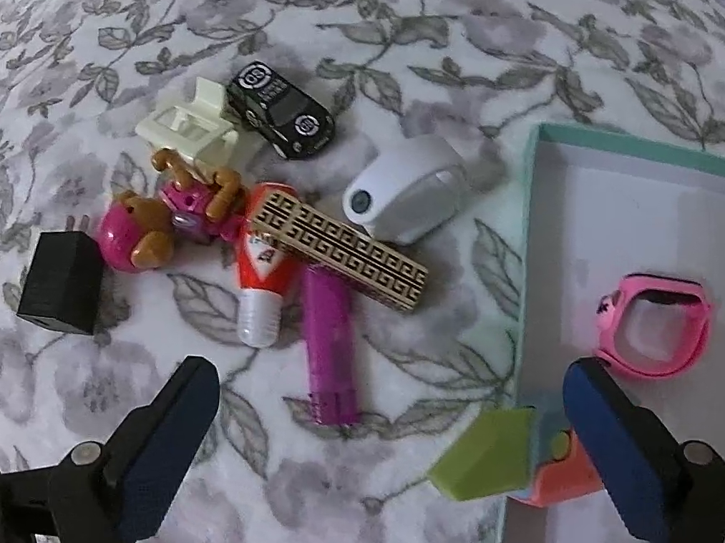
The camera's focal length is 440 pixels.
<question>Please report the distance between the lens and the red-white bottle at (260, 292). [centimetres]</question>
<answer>18.8 centimetres</answer>
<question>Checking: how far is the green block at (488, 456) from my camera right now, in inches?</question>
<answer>5.0 inches</answer>
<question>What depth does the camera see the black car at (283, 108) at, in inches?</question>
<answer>8.7 inches</answer>
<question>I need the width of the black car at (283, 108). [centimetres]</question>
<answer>3.3 centimetres</answer>
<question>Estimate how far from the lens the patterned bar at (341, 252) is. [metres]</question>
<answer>0.186 metres</answer>
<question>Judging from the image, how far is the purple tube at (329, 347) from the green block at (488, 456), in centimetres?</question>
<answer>8.5 centimetres</answer>
